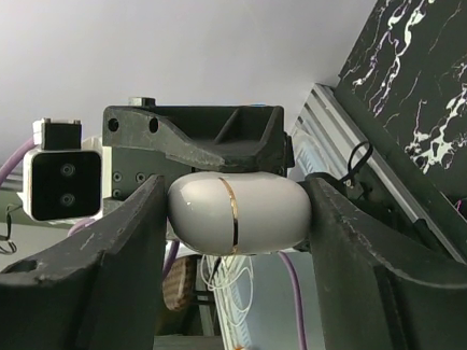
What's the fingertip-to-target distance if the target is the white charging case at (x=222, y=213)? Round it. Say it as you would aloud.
three centimetres
